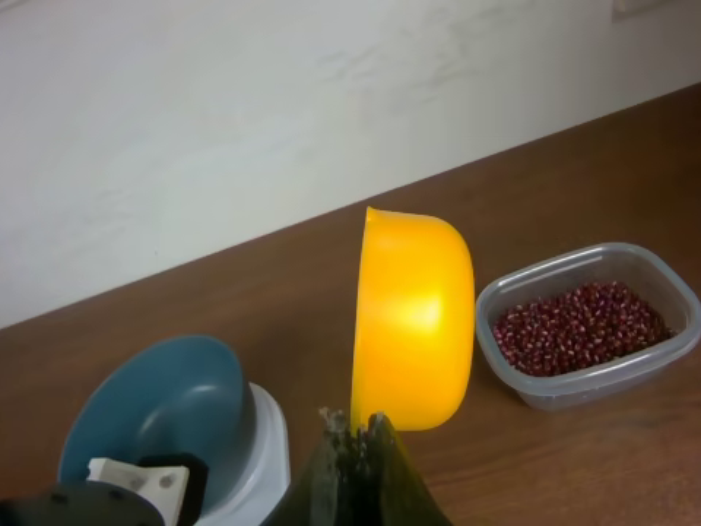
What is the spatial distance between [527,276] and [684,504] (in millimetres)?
198

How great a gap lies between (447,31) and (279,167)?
27.1 centimetres

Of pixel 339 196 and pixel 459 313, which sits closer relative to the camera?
pixel 459 313

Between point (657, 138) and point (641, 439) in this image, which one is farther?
point (657, 138)

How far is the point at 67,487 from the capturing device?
21.5cm

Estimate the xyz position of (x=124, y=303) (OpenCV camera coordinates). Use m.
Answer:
(-0.330, 0.059, 0.702)

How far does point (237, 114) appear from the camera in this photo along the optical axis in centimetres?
58.9

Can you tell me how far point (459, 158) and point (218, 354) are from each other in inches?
16.96

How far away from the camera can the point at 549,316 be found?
41.2 centimetres

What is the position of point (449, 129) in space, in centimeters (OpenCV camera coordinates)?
(13.4, -18.2, 64.0)

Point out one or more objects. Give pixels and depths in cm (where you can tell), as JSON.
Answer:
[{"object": "pale wall", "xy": [266, 117], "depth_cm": 59.6}, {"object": "bowl", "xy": [164, 409], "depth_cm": 46.8}, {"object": "clear tub", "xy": [660, 358]}, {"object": "yellow scoop", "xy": [412, 322], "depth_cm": 10.7}, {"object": "red-brown beans", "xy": [580, 325], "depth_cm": 39.5}]

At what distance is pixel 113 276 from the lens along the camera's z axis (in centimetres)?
72.5

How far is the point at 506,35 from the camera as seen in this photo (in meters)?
0.567

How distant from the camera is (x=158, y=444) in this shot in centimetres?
45.3

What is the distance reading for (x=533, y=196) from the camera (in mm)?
588

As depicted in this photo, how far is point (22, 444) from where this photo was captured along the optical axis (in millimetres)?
567

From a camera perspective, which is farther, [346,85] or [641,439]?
[346,85]

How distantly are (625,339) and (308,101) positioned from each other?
0.437 meters
